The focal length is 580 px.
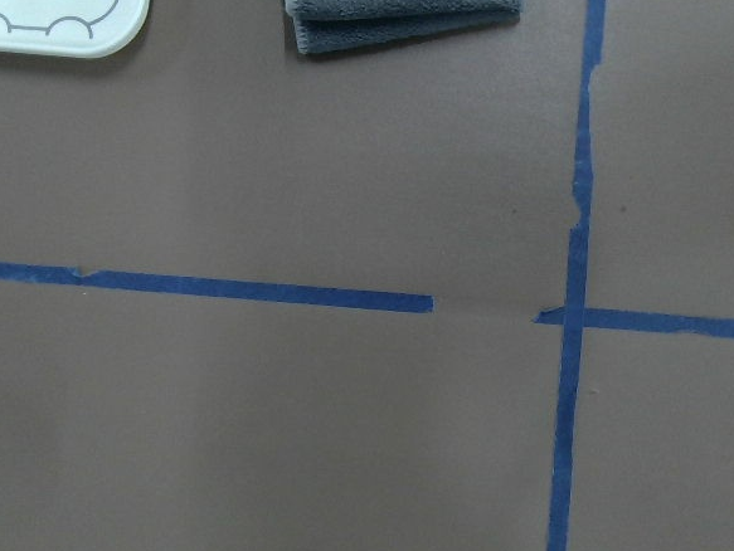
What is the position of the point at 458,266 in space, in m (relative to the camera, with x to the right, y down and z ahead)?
(0.048, -0.005, 0.304)

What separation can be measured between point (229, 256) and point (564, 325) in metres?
0.181

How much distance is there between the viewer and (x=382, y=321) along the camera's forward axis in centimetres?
30.8

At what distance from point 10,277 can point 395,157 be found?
8.86 inches

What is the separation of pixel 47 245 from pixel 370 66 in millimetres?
205

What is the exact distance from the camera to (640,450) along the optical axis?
11.47 inches

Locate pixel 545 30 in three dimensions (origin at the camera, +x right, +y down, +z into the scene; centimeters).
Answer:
(9.5, -13.0, 30.5)

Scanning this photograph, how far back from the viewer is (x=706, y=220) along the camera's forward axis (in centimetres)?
29.3

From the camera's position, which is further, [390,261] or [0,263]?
[0,263]

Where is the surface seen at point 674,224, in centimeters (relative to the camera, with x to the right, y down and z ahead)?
(15.7, -2.6, 29.4)

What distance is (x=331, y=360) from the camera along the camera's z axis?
30.9cm

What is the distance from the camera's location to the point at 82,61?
0.331 meters

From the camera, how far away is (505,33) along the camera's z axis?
308mm

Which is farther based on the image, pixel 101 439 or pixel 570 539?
pixel 101 439

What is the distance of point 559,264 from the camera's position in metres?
0.299

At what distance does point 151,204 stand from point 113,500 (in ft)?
0.531

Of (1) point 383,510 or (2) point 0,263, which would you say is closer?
(1) point 383,510

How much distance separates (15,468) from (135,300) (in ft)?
0.376

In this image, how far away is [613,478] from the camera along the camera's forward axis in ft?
0.958

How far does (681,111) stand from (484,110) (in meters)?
0.101

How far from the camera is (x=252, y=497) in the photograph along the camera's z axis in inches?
12.22
